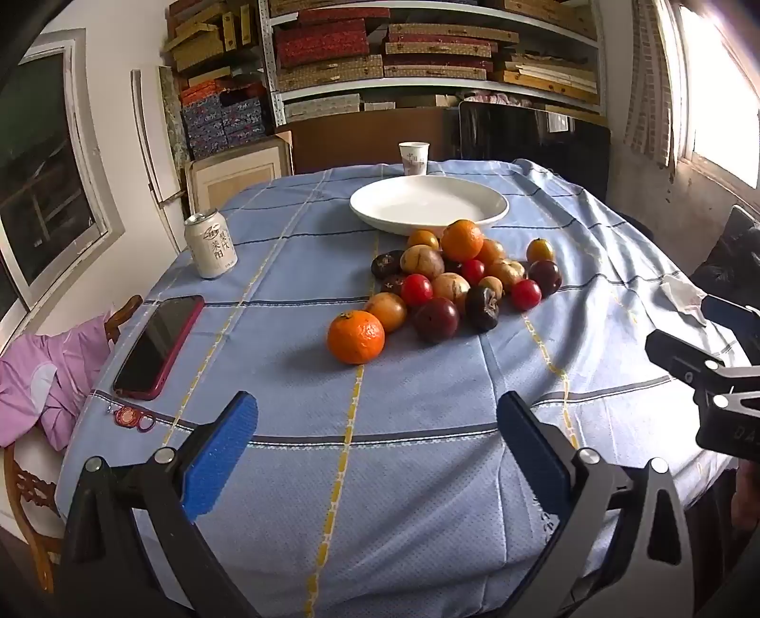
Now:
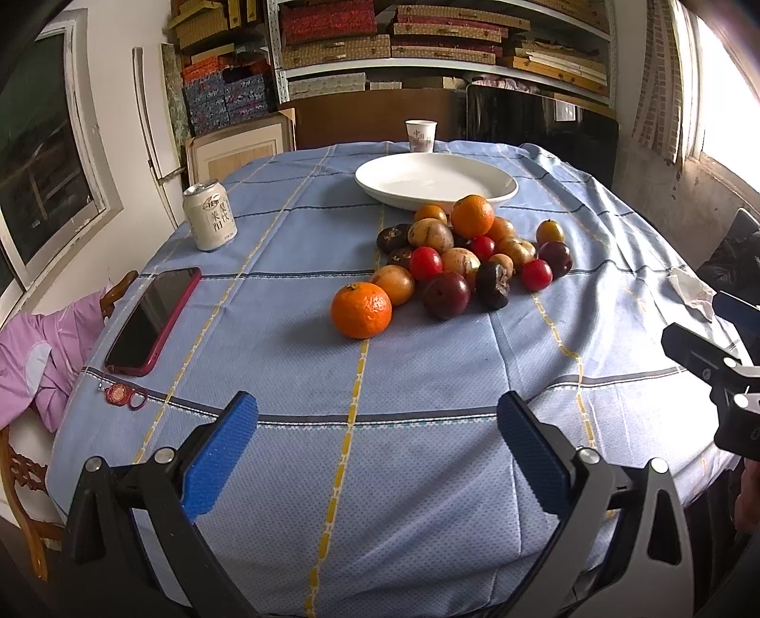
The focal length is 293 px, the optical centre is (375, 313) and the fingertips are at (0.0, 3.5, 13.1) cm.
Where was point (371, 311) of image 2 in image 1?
[364, 338]
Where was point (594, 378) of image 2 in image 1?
[582, 393]
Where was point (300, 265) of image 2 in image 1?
[298, 293]
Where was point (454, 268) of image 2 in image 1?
[444, 293]
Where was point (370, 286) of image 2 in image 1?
[364, 315]
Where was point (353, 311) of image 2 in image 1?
[348, 339]
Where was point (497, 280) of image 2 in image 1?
[485, 303]
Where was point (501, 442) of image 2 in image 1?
[487, 456]
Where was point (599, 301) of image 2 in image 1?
[588, 316]
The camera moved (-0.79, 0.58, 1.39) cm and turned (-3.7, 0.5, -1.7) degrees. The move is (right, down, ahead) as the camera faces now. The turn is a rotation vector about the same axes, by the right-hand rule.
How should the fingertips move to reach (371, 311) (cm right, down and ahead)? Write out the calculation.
Same point in image 1: (364, 338)
Lens distortion: small
With the camera's turn undone = (364, 338) rotated by (3.7, -0.5, 1.7) degrees = (361, 319)
Disparity in x = 361 - 371 = -10 px
Pixels from centre = 361 - 375 = -14 px
Depth = (focal length × move right - pixels from centre × move ahead) / disparity = (293 × (-0.79) - (-14) × 1.39) / (-10) = (-231.47 - (-19.46)) / (-10) = -212.01 / (-10) = 21.2 cm
Right of the camera = (x - centre x) × depth / focal length = (371 - 375) × 21.2 / 293 = -0.3 cm
Down from the camera = (y - centre y) × depth / focal length = (311 - 313) × 21.2 / 293 = -0.1 cm
Offset = (right, down, depth) - fingertips = (-0.3, -0.1, 21.2) - (0.0, 3.5, 13.1) = (-0.3, -3.6, 8.1) cm
Between the fingers? no
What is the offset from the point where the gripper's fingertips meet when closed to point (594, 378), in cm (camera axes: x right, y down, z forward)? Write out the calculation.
Same point in image 1: (582, 393)
Lens distortion: too large to triangulate
Depth by eye ≈ 16.7 cm
Right of the camera ≈ 16.1 cm
Down from the camera ≈ 4.7 cm
Offset = (right, down, depth) - fingertips = (16.1, 4.7, 16.7) - (0.0, 3.5, 13.1) = (16.1, 1.2, 3.6) cm
Between the fingers? no
